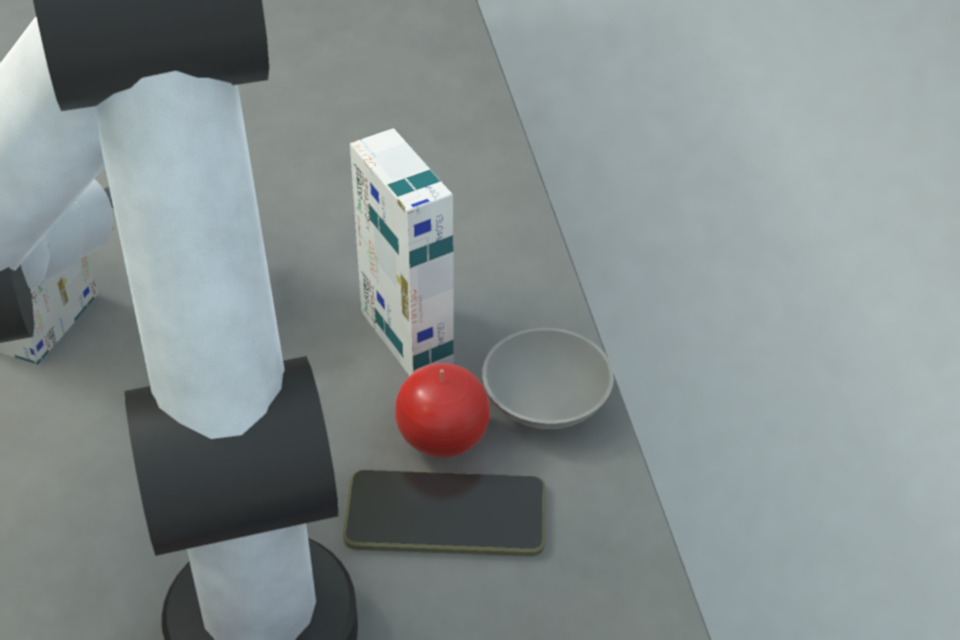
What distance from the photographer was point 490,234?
4.087 ft

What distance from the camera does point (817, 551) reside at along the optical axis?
181.3 centimetres

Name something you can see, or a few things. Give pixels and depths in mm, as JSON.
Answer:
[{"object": "phone", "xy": [445, 513], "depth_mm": 1013}, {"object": "bowl", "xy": [547, 377], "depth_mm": 1116}]

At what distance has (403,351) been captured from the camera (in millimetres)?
1112

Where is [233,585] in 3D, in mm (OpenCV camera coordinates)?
(-149, 160, 845)

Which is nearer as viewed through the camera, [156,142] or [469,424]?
[156,142]

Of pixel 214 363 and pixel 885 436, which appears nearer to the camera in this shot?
pixel 214 363

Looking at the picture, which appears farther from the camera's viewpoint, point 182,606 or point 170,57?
point 182,606

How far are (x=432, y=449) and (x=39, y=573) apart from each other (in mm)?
290

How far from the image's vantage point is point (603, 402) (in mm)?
1062

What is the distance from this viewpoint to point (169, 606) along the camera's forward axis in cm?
92.2

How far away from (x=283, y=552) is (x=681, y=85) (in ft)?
6.130

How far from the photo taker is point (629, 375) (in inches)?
80.04

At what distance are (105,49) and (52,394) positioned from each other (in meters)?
0.498

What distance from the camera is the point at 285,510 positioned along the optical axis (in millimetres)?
788

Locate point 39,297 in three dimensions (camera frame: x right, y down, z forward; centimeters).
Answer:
(-34.7, -1.8, 110.1)

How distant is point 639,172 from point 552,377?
130.6 centimetres

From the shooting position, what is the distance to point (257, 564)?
83.3 cm
